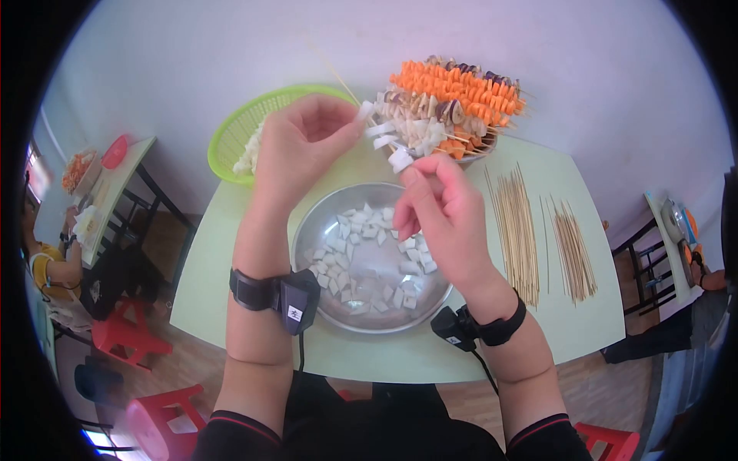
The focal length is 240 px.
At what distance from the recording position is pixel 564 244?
0.408m

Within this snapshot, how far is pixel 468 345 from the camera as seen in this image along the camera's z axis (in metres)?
0.256

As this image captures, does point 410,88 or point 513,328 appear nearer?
point 513,328

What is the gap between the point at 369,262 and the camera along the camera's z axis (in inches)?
14.66

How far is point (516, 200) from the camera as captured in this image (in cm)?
45.6

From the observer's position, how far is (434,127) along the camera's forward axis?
0.306 m

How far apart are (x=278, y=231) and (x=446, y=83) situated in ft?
1.112

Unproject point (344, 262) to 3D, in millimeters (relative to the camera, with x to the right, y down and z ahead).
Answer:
(-59, 57, 367)

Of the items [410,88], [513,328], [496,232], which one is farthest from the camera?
[496,232]

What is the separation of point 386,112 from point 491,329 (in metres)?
0.383

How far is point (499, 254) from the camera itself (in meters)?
0.398

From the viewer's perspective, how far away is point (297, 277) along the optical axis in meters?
0.199

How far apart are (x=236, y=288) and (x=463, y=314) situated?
0.806 ft

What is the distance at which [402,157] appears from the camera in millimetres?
200

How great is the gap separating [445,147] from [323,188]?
229 millimetres

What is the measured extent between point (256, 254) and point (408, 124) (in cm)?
29.9

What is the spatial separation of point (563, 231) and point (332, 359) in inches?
21.13

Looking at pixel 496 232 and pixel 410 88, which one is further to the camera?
pixel 496 232

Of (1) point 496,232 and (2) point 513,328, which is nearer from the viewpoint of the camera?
(2) point 513,328

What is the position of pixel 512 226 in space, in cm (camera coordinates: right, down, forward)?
(26.0, 0.1, 42.1)

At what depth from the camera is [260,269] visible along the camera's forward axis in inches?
7.42

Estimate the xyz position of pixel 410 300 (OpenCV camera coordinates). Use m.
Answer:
(0.043, 0.111, 0.337)

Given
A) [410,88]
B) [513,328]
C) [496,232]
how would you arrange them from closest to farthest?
[513,328], [410,88], [496,232]
